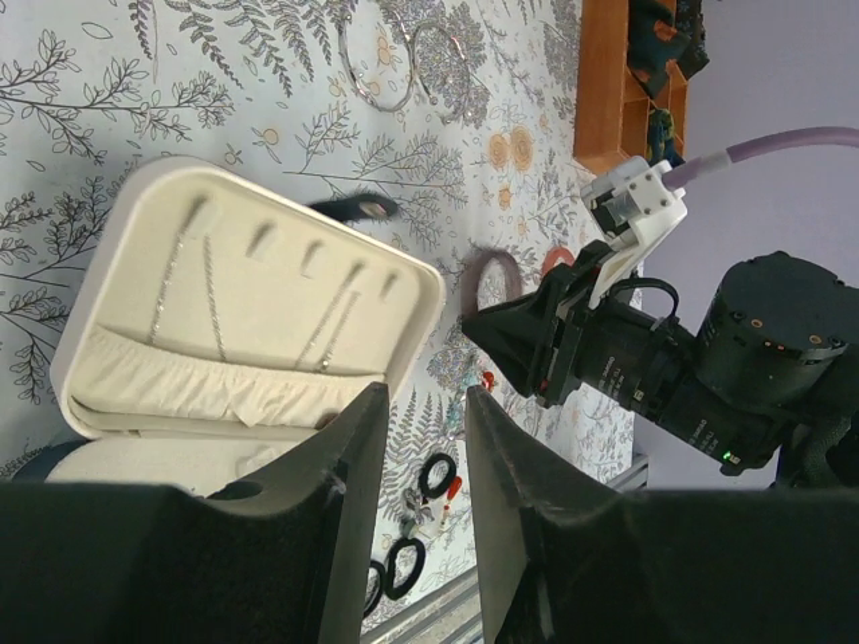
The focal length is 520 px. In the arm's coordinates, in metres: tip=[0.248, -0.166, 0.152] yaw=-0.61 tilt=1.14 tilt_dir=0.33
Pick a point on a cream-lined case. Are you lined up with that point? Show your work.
Cream-lined case: pixel (236, 314)
Where the gripper would land if lowered vertically: (197, 362)
Error right in the image ≈ 0.015 m
Error up in the image ≈ 0.020 m
Image right, in the arm's axes = (cos(yaw), sin(yaw)) = (cos(-0.61), sin(-0.61)) = (0.820, -0.573)
Image up, in the arm's axes = (-sin(yaw), cos(yaw)) = (0.573, 0.820)
Move = error right × image right + error up × image up = 0.015 × (0.820, -0.573) + 0.020 × (0.573, 0.820) = (0.024, 0.008) m
Target = tip + move = (0.248, -0.166) + (0.024, 0.008) = (0.272, -0.158) m
Length of the move = √(0.024² + 0.008²) = 0.025 m
Lined up (within 0.02 m)? 0.025 ≥ 0.02, so no
